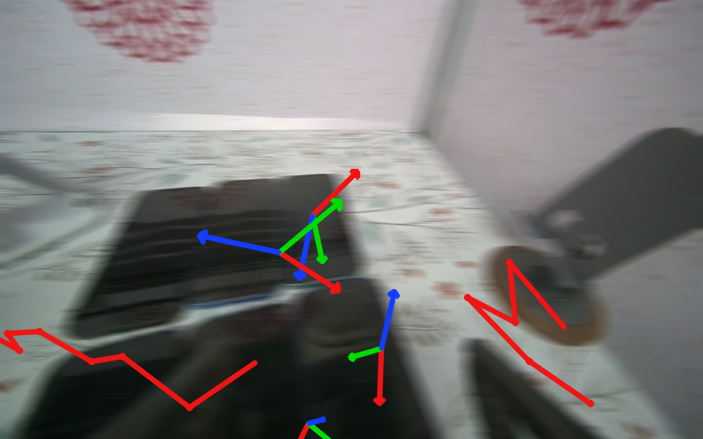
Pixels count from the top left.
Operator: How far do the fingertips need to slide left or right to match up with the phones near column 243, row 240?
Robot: Roughly 0.097 m to the left for the phones near column 243, row 240.
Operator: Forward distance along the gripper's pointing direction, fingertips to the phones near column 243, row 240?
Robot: 0.135 m ahead.
